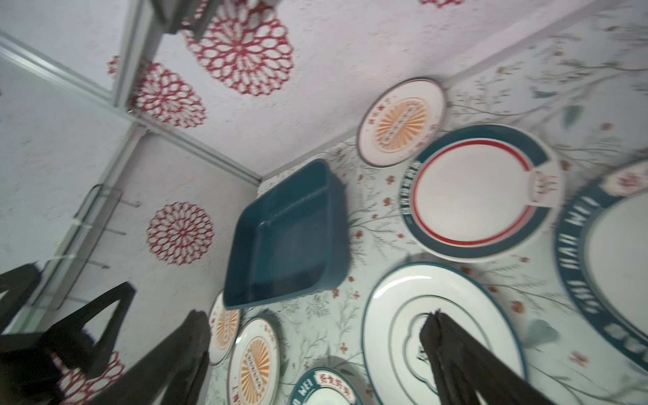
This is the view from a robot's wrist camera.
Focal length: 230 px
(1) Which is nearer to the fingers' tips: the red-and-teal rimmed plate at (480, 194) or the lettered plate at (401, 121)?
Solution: the red-and-teal rimmed plate
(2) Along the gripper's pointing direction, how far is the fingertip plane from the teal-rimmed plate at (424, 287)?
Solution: 157 mm
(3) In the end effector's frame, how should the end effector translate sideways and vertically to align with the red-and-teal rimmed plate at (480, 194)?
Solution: 208 mm to the right and 42 mm down
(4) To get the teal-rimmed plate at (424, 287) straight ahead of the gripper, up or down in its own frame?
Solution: down
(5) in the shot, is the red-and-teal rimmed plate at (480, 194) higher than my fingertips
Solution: yes
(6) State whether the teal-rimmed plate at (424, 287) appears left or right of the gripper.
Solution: right
